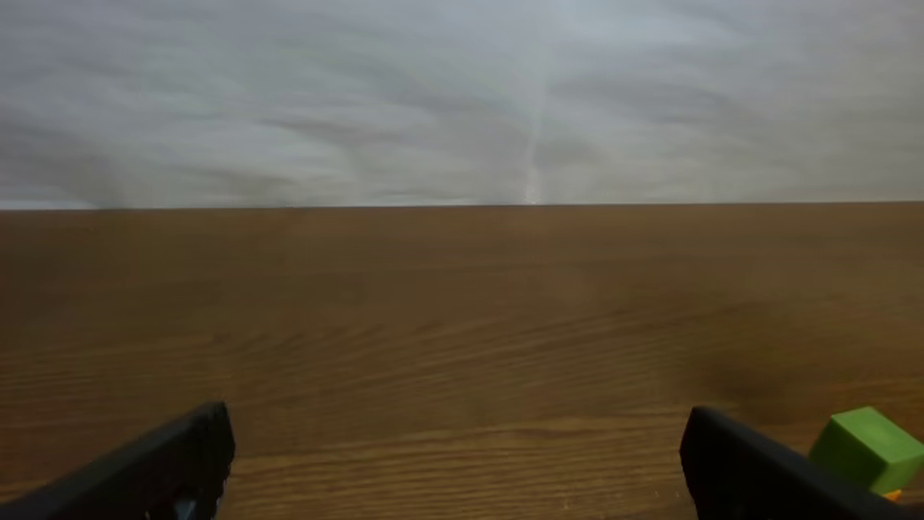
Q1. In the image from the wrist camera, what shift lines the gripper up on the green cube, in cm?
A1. right by 18.3, down by 9.7

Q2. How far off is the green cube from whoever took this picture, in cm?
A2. 21.3

